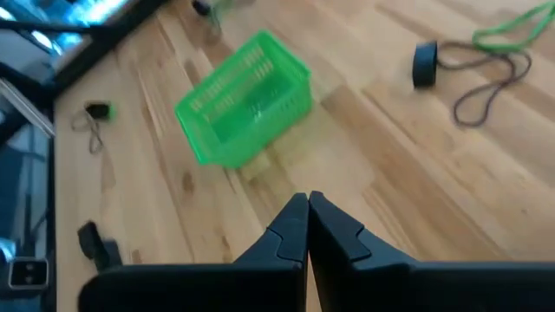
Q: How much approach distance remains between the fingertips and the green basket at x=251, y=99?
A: 29.0 cm
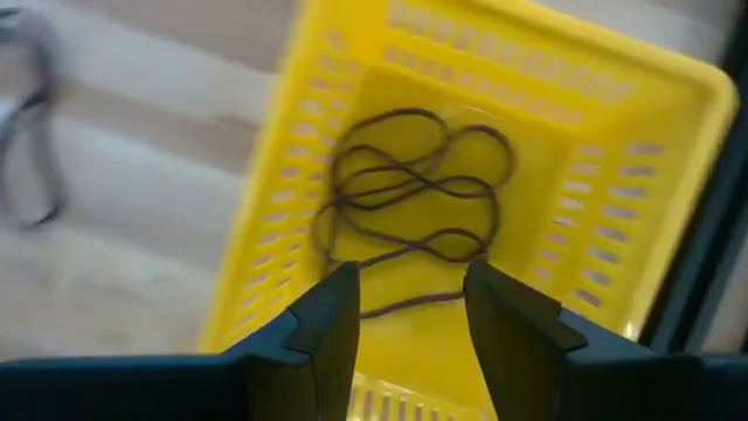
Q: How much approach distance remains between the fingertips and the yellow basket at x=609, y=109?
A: 3.2 cm
